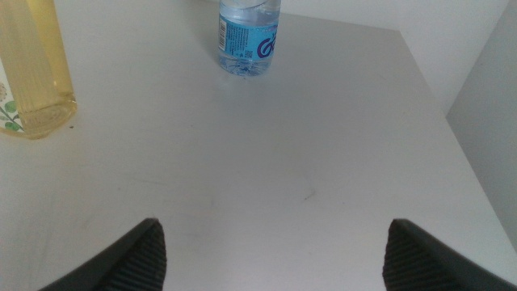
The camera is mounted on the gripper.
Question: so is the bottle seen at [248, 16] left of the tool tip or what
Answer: yep

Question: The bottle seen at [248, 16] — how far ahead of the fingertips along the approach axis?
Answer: 11.7 inches along the approach axis.

